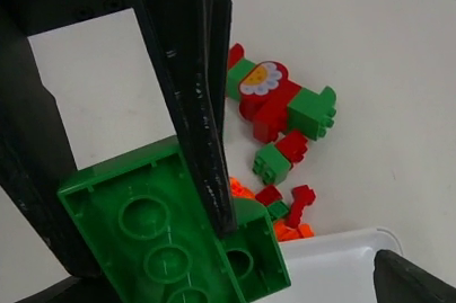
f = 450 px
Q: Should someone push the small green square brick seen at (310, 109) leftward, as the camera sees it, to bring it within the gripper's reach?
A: yes
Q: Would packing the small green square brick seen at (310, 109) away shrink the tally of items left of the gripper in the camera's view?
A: no
